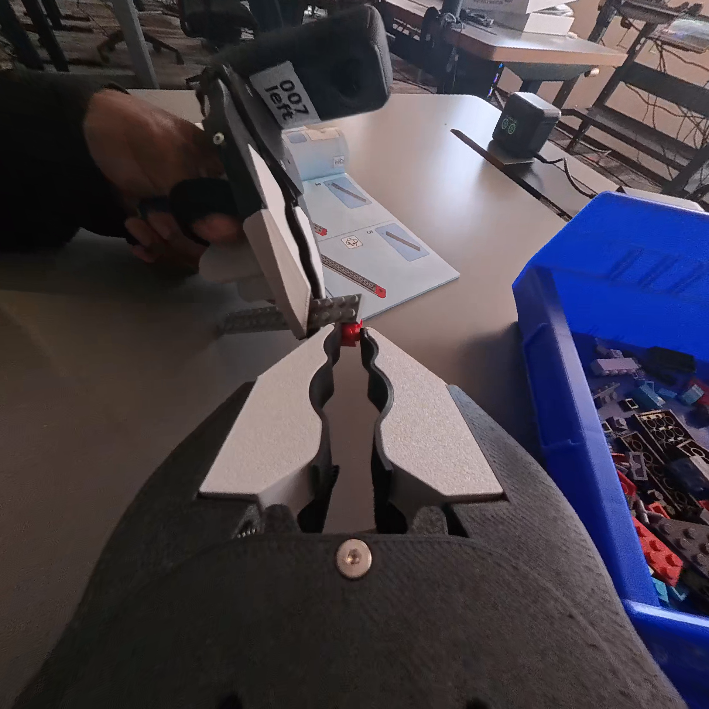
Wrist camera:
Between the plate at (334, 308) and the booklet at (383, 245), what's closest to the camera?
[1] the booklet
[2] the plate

2

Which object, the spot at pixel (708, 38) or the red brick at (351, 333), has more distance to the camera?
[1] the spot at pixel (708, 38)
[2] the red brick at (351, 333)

1

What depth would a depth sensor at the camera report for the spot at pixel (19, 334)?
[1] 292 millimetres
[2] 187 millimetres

2

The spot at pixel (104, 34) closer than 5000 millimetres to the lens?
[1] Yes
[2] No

1

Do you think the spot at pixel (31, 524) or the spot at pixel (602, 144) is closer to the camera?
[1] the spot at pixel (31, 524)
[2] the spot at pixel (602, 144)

1

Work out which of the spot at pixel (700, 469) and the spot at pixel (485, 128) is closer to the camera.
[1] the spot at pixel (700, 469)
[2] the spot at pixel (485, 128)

1

